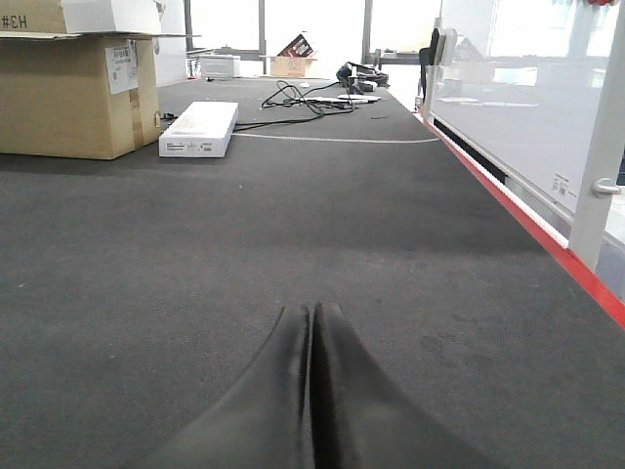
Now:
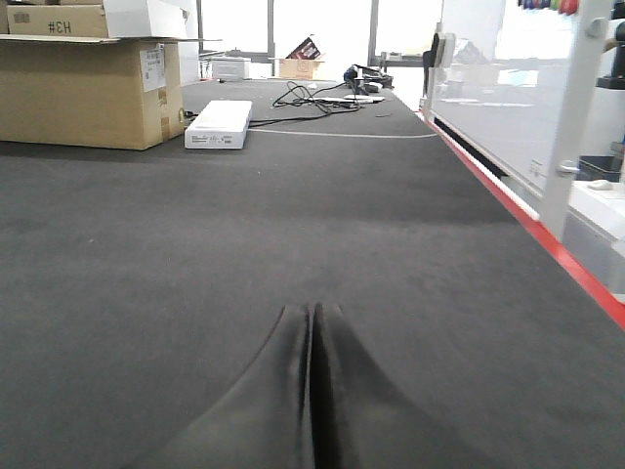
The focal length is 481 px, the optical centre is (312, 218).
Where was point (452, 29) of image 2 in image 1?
[453, 25]
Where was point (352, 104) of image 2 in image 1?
[345, 104]
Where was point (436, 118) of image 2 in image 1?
[435, 120]
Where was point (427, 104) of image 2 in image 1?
[425, 104]
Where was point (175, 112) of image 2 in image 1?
[149, 116]
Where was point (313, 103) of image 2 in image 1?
[305, 103]
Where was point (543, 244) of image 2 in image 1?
[582, 283]
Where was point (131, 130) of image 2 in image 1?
[96, 137]
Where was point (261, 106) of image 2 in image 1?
[249, 106]
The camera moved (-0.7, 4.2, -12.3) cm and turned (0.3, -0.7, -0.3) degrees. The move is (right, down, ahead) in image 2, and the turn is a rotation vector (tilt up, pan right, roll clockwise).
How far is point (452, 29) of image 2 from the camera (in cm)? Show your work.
Match in image 1: (453, 25)
Lens distortion: small
Without the rotation = (453, 25) rotated by (-0.3, 0.7, 0.3) degrees = (460, 28)
Shift in x = 460 - 452 = 8 px, too small to triangulate
Estimated depth: about 153.6 cm
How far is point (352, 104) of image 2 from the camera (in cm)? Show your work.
Match in image 1: (345, 104)
Lens distortion: small
Without the rotation = (345, 104) rotated by (-0.3, 0.7, 0.3) degrees = (351, 107)
Shift in y = 107 - 104 = 3 px, too small to triangulate
Estimated depth: about 207.7 cm
